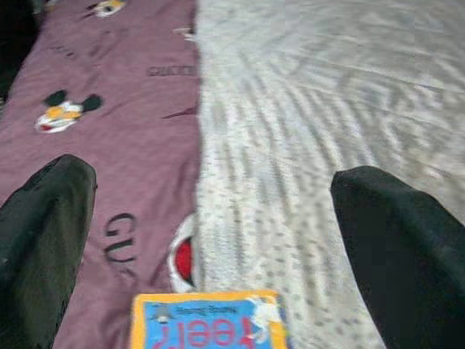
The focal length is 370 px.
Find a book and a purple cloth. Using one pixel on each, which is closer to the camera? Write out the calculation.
Book: pixel (229, 335), depth ≈ 38.4 cm
Purple cloth: pixel (127, 57), depth ≈ 82.7 cm
Compare the depths: 38.4 < 82.7
Answer: book
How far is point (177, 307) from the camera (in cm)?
40.6
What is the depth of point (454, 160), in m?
0.511
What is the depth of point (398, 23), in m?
0.783
